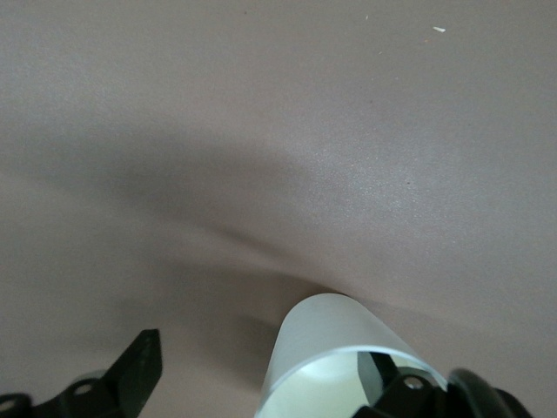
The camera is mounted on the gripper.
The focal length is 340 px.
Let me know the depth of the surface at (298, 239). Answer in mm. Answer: I'd say 189 mm.
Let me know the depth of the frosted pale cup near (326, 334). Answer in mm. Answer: I'd say 131 mm.
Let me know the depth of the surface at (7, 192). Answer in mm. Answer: I'd say 187 mm.
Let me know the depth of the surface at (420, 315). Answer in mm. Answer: I'd say 193 mm.
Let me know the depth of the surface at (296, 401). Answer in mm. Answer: I'd say 174 mm.
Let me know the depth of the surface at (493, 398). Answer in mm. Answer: I'd say 92 mm.
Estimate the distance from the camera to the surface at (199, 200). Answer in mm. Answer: Roughly 187 mm from the viewpoint.
